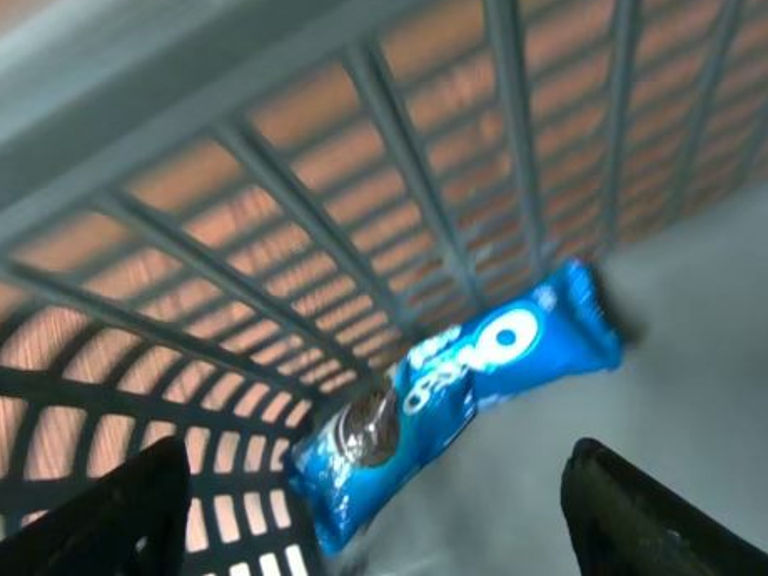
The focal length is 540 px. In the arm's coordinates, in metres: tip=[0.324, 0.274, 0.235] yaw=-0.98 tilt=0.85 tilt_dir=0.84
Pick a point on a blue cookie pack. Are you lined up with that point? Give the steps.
Blue cookie pack: at (545, 339)
Going straight down, the gripper lands at: (477, 475)
Error right in the picture ≈ 0.039 m
Error up in the picture ≈ 0.062 m
Picture right, in the arm's axes = (cos(yaw), sin(yaw)) = (cos(-0.98), sin(-0.98)) = (0.557, -0.830)
Picture up, in the arm's axes = (-sin(yaw), cos(yaw)) = (0.830, 0.557)
Move = error right · picture right + error up · picture up = 0.039 · (0.557, -0.830) + 0.062 · (0.830, 0.557) = (0.073, 0.002) m
Target = tip + move = (0.324, 0.274) + (0.073, 0.002) = (0.397, 0.276) m
Length of the move = √(0.073² + 0.002²) = 0.073 m
Lined up (within 0.02 m)? 0.073 ≥ 0.02, so no
